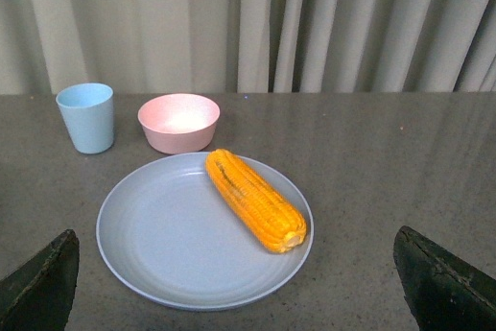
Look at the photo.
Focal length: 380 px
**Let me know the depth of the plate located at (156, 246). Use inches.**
15.8in

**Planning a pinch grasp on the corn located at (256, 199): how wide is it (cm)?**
4.7cm

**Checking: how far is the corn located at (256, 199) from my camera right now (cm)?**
39.9cm

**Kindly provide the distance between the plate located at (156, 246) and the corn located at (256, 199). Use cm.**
11.5cm

